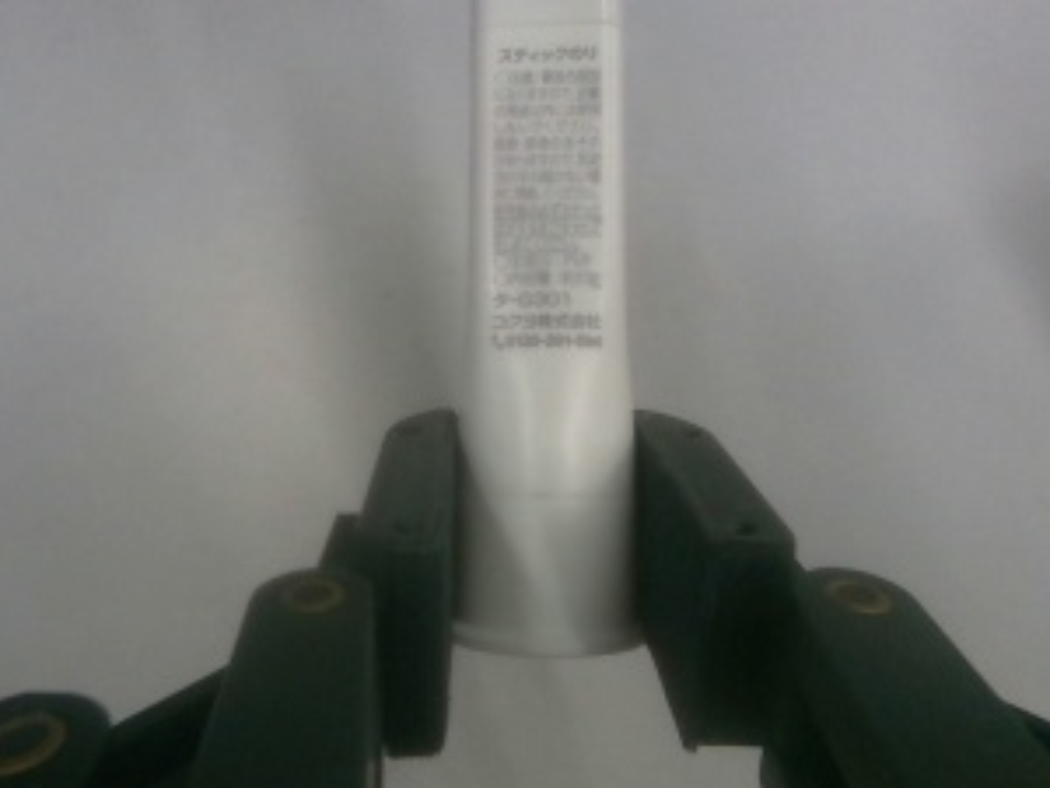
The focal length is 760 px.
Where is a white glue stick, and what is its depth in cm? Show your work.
Pixel: (544, 401)
Opposite edges: (470, 327), (624, 327)
Size in the image = 624 - 470 = 154 px
True size ~ 1.6 cm
Depth = focal length * true size / size in the image = 760 * 1.6 / 154 = 7.9 cm
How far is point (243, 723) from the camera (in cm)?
5.2
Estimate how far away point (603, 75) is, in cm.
8.1
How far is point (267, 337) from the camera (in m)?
0.145
